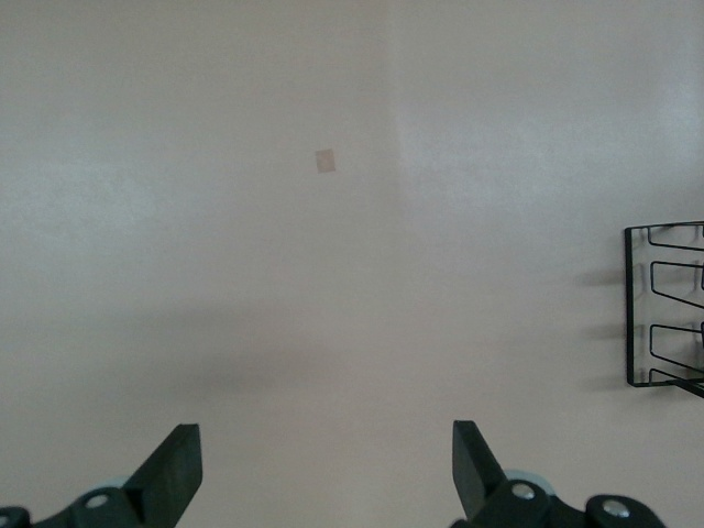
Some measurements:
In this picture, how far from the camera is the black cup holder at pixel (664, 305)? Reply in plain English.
The distance between the lens and the black cup holder at pixel (664, 305) is 23.3in.

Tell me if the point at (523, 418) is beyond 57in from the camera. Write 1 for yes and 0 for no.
0

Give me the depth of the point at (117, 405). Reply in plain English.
The range from the camera to the point at (117, 405) is 23.7in.

